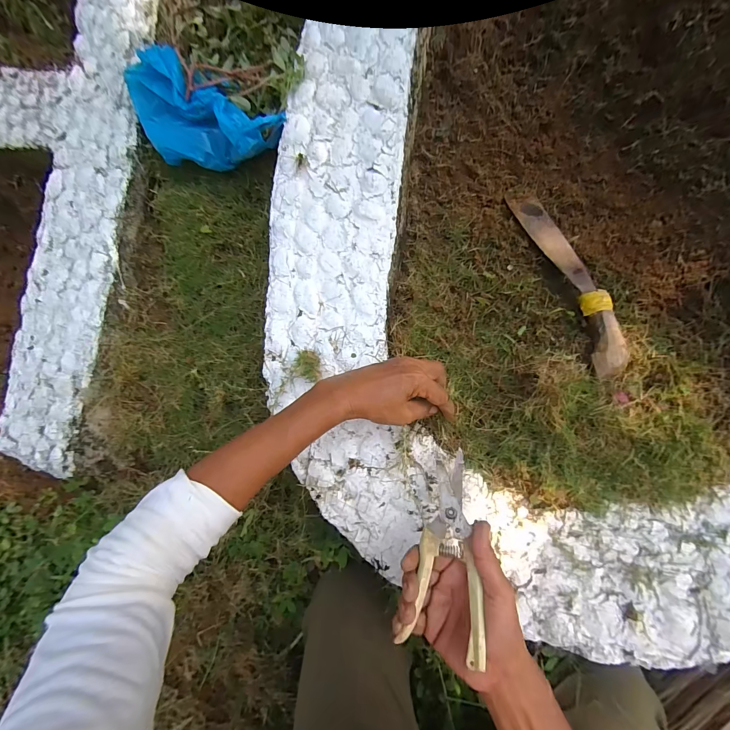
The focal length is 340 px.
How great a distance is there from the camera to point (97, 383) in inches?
21.72

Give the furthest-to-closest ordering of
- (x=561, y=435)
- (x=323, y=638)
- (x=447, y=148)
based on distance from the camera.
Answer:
(x=447, y=148) → (x=323, y=638) → (x=561, y=435)

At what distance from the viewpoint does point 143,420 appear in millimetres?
560

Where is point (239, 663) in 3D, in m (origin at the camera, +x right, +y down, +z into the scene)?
(-0.217, 0.516, 0.579)

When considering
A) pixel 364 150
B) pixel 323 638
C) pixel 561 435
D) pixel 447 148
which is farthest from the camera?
pixel 447 148

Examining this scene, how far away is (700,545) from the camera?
33.4 cm

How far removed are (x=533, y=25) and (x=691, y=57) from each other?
23.5cm

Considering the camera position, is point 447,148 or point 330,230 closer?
point 330,230

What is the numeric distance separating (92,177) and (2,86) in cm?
29.6

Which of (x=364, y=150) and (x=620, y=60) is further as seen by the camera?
(x=620, y=60)

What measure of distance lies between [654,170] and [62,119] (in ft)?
3.12

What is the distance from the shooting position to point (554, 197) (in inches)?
20.64

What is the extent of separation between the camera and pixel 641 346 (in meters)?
0.41

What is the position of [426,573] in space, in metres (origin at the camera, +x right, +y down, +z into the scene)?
(0.058, 0.197, 0.316)

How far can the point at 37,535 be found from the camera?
2.394 ft

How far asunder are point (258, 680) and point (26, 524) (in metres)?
0.60

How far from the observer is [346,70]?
17.23 inches

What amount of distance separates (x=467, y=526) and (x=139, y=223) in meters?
0.67

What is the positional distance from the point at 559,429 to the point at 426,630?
239 millimetres

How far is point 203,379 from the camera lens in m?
0.56

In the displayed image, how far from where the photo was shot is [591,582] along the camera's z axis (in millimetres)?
352

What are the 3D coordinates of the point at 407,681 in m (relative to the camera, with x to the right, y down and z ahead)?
(0.058, 0.433, 0.459)

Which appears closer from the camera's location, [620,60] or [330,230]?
[330,230]
